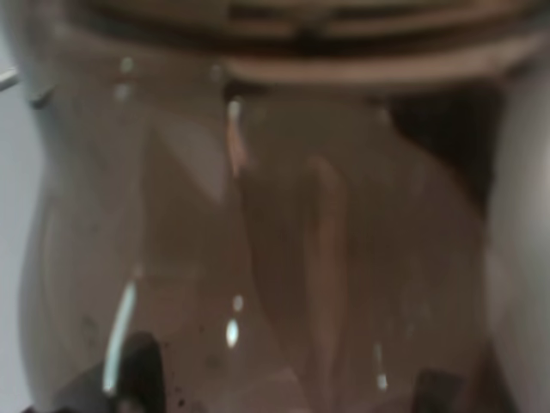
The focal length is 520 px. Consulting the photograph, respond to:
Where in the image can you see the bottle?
(283, 241)

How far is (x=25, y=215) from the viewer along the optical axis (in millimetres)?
290
